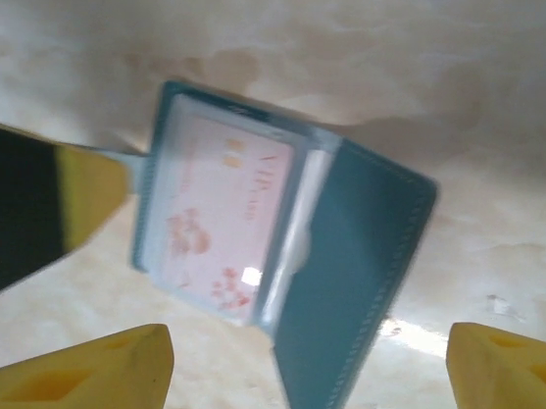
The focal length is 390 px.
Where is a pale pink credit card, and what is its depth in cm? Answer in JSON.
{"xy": [232, 170], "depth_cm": 17.4}
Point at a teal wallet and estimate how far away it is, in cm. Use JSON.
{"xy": [278, 226], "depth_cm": 17.4}
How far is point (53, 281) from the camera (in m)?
0.241
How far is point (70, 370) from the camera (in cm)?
7.0
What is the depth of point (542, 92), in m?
0.142
